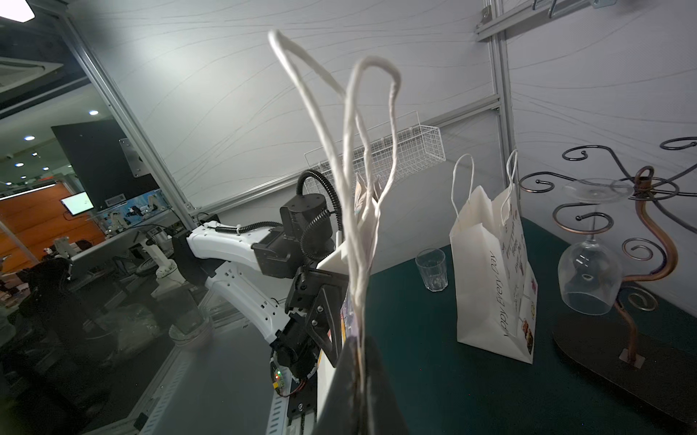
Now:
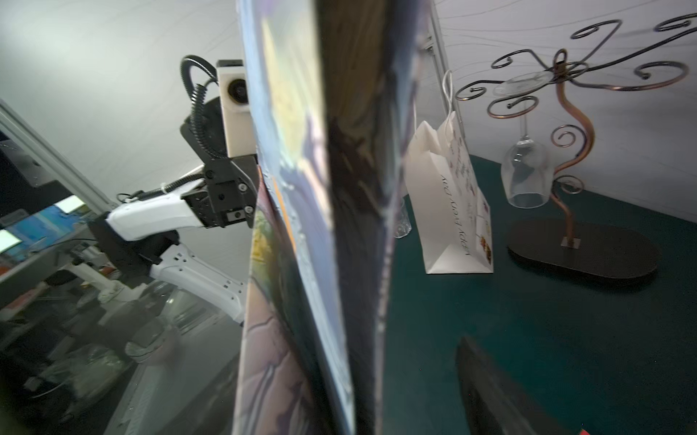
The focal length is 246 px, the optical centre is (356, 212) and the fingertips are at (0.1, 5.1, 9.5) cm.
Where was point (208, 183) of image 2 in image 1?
[277, 238]
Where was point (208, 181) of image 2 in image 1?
[277, 236]
